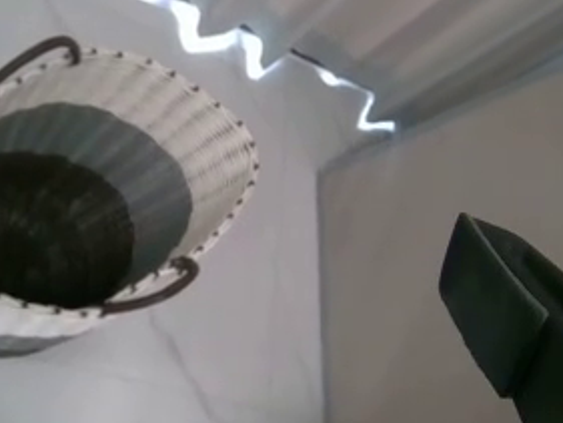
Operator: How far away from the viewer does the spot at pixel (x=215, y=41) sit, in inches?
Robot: 61.9
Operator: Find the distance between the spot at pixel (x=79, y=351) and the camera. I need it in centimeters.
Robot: 110.8
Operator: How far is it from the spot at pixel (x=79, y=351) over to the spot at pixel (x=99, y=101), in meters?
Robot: 0.463
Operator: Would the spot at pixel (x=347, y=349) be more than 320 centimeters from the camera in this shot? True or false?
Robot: False
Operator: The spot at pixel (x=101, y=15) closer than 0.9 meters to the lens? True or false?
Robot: False
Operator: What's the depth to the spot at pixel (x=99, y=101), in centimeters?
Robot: 91.9
